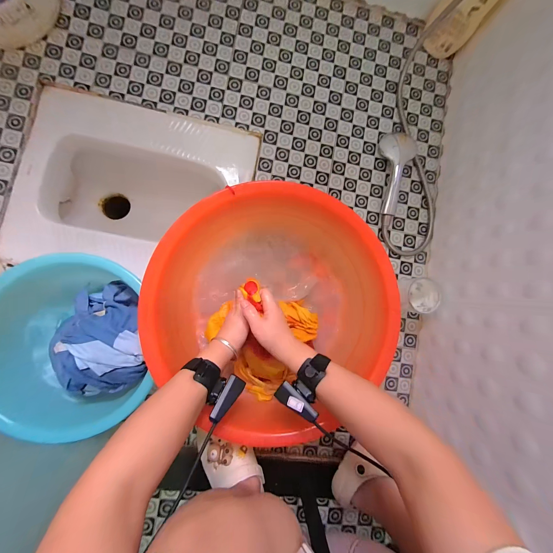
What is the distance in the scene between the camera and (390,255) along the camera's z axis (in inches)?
23.39

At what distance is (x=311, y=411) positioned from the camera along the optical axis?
0.340 m

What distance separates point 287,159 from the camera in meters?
0.574

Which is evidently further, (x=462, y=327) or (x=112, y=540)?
(x=462, y=327)

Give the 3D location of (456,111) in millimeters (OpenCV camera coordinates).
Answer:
(452, -415, 584)

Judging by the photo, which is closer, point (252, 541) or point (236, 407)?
point (252, 541)

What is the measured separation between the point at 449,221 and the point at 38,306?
2.936ft

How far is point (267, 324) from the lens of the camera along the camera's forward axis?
377mm

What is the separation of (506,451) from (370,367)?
218 millimetres

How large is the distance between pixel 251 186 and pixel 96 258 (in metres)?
0.317

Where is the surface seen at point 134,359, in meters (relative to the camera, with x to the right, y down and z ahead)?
(-0.248, 0.145, 0.406)

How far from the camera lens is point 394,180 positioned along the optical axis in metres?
0.568

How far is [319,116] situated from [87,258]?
2.008 ft

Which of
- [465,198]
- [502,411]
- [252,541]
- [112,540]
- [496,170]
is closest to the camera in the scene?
[252,541]

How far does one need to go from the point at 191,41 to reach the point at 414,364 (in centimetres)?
95.5

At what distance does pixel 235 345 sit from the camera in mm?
382

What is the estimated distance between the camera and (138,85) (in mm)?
545

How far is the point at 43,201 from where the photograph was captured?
51.1 centimetres

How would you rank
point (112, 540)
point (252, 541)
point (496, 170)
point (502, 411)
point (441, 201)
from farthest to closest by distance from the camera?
1. point (441, 201)
2. point (496, 170)
3. point (502, 411)
4. point (112, 540)
5. point (252, 541)

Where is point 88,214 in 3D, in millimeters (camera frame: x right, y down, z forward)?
(-526, -175, 651)

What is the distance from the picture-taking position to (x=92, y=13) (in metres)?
0.542

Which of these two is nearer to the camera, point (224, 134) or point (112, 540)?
point (112, 540)

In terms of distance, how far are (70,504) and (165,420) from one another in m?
0.094
